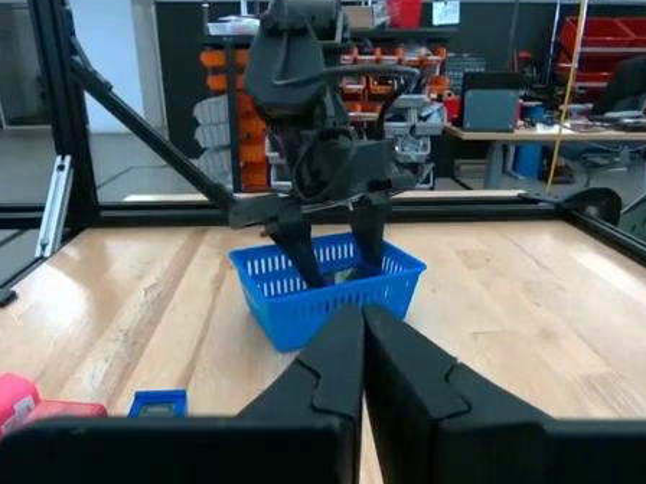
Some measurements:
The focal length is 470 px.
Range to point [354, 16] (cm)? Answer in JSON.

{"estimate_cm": 210}

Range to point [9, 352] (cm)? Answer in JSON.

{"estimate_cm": 38}

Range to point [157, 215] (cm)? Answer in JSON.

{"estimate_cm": 68}

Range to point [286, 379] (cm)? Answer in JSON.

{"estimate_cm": 7}

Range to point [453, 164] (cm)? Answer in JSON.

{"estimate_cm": 338}

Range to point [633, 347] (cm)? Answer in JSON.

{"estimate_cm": 39}

